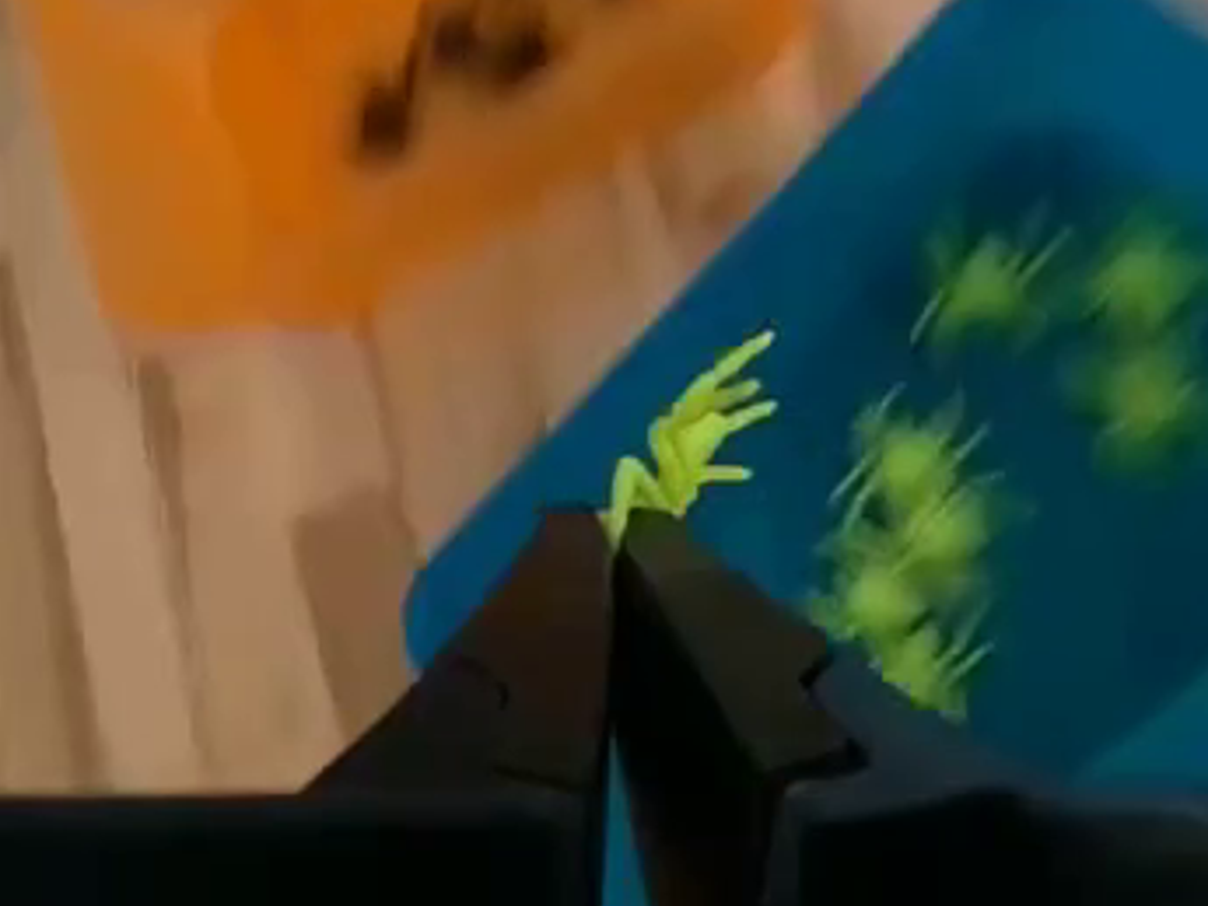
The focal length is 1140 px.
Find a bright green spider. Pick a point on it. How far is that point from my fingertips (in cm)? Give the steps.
Where the fingertips would meet: at (622, 552), depth: about 10.9 cm
Bright green spider: at (1146, 278), depth: about 23.7 cm
Forward = object depth - fingertip depth = 23.7 - 10.9 = 12.8 cm
Right of the fingertips: about 12.3 cm
Down from the fingertips: about -3.6 cm
Total distance = sqrt(forward^2 + right^2 + down^2) = sqrt(12.8^2 + 12.3^2 + (-3.6)^2) = 18.1 cm
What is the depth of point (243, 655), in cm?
33.3
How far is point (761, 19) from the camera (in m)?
0.266
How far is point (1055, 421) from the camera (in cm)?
24.2
